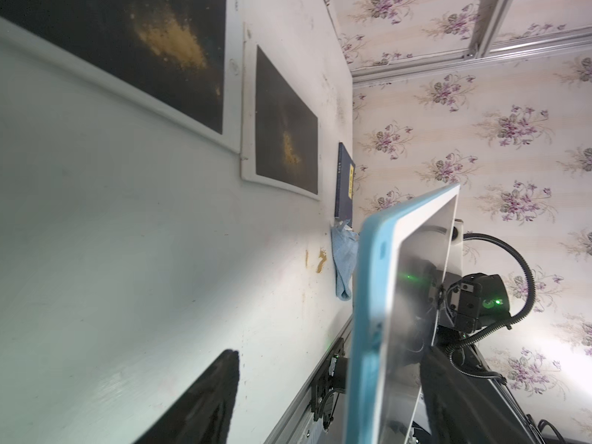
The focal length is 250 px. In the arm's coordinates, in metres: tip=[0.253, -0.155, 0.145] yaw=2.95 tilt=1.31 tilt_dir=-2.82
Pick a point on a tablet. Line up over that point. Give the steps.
Tablet: at (404, 243)
Spot straight below the gripper: (86, 318)
Gap right in the picture: about 0.004 m
Gap up in the picture: about 0.042 m
Picture right, in the arm's axes = (cos(yaw), sin(yaw)) = (cos(2.95), sin(2.95)) = (-0.982, 0.190)
Picture up, in the arm's axes = (-sin(yaw), cos(yaw)) = (-0.190, -0.982)
Move = gap right * picture right + gap up * picture up = 0.004 * (-0.982, 0.190) + 0.042 * (-0.190, -0.982) = (-0.012, -0.040) m
New position = tip + move = (0.253, -0.155) + (-0.012, -0.040) = (0.241, -0.195) m
Distance to move = sqrt((-0.012)^2 + (-0.040)^2) = 0.042 m
Lined up before moving (within 0.02 m)? 0.042 >= 0.02, so no
